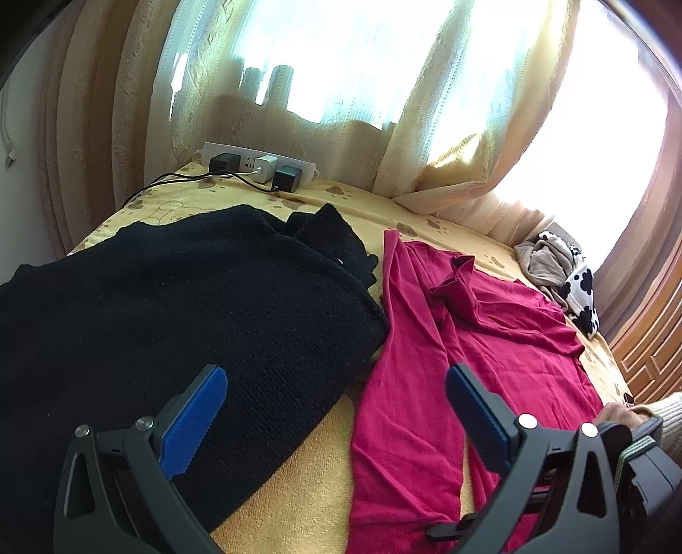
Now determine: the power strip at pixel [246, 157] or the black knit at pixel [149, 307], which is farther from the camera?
The farther one is the power strip.

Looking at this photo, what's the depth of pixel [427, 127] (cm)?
It's 43 cm away.

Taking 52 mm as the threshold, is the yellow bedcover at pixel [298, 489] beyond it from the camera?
yes

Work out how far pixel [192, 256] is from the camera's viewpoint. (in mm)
It's roughly 188 mm from the lens.

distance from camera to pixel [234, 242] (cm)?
Depth: 22 cm.

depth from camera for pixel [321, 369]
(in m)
0.16 m from the camera.

